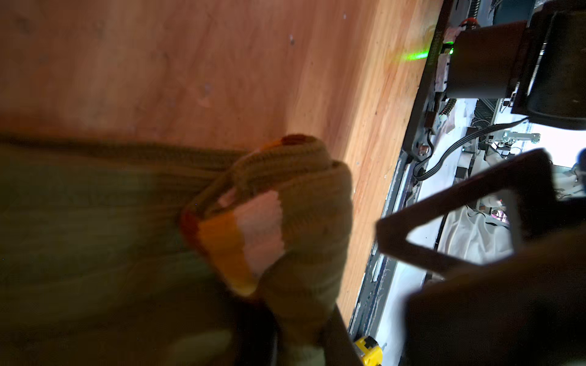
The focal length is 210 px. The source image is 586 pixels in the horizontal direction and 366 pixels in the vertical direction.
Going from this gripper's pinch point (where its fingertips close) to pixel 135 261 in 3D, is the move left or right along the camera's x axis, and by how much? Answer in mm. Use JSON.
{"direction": "left", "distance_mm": 45}

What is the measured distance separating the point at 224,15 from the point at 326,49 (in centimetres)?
5.1

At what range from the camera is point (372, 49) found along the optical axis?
0.125 metres

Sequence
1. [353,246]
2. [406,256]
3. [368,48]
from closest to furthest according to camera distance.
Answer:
[406,256]
[368,48]
[353,246]

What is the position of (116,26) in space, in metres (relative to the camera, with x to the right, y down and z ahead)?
(-0.042, -0.032, 0.047)

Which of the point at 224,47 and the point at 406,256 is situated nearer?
the point at 224,47

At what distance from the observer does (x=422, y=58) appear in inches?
7.46

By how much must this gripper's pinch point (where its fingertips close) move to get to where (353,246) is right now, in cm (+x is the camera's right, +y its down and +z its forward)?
(4.7, 0.3, 7.6)

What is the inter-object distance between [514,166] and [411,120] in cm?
12.8

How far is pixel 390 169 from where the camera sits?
19.3cm

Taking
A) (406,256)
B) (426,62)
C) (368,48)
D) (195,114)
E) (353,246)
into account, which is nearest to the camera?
(195,114)

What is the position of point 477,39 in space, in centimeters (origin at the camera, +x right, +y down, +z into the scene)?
(16.7, -11.9, 18.9)

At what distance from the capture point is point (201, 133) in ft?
0.214

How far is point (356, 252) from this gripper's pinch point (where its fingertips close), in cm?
9.9

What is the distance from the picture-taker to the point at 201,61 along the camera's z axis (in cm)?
6.1

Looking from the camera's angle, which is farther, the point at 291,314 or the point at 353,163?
the point at 353,163

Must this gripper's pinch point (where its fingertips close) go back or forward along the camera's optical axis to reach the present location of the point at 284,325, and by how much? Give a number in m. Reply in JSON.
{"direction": "back", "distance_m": 0.031}

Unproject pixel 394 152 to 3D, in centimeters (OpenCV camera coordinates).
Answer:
(9.0, -2.1, 19.0)

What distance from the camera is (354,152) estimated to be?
138 mm

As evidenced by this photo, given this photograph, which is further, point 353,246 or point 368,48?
point 353,246

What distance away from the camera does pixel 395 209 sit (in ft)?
0.784

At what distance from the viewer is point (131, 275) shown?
5.8 cm

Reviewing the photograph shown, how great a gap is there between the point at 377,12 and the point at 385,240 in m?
0.121

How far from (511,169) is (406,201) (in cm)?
17.7

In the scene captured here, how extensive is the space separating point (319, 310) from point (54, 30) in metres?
0.088

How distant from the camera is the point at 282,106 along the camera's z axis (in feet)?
0.282
